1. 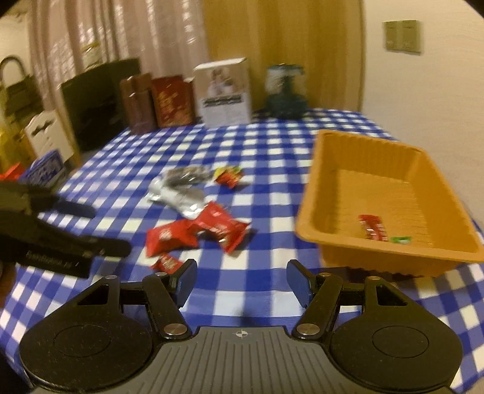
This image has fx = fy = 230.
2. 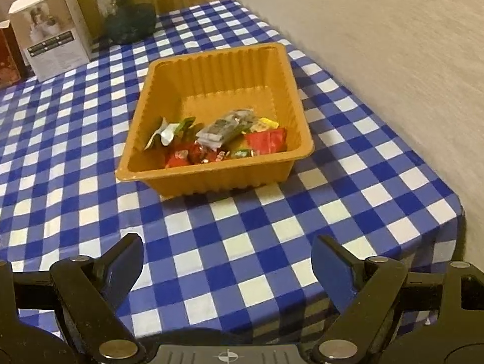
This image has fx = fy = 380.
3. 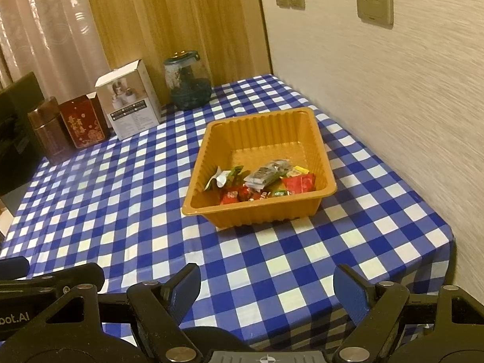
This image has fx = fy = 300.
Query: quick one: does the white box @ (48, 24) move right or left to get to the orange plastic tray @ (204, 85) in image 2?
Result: Right.
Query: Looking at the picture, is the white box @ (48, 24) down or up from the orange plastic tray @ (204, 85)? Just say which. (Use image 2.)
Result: Up.
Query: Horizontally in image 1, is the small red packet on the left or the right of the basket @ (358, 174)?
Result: Left.
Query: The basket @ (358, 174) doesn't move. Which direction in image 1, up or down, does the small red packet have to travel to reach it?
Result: Up.
